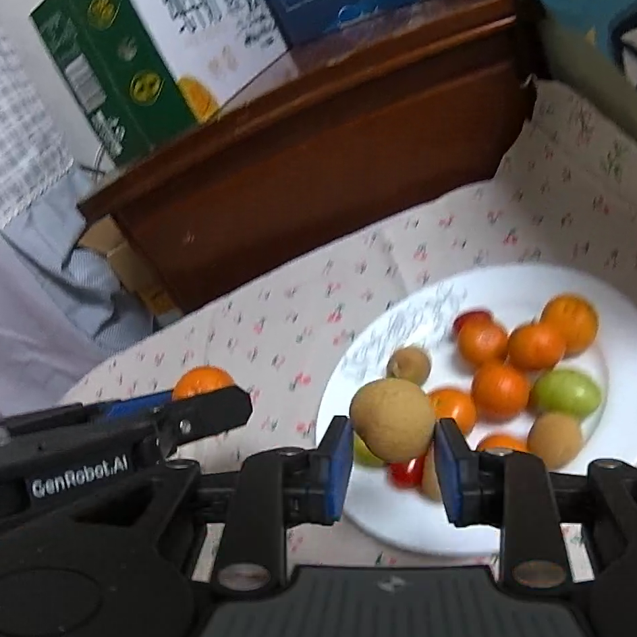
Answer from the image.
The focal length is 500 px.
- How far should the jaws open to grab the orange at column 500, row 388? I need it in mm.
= 31
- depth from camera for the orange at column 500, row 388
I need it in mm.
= 251
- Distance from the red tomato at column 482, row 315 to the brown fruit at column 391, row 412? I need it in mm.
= 171
